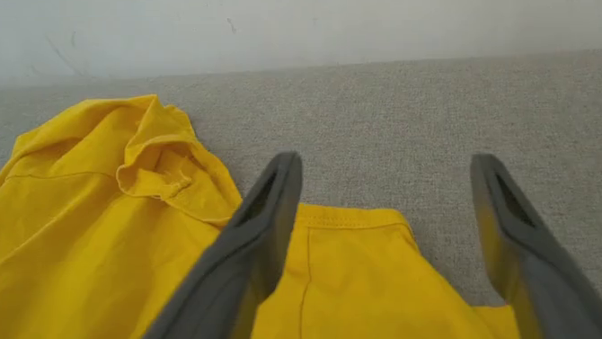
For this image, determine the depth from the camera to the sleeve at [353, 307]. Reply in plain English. 203 millimetres, roughly.
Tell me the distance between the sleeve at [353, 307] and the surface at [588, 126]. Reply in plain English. Estimated: 204 millimetres.
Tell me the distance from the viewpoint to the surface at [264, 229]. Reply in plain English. It's 89 millimetres away.
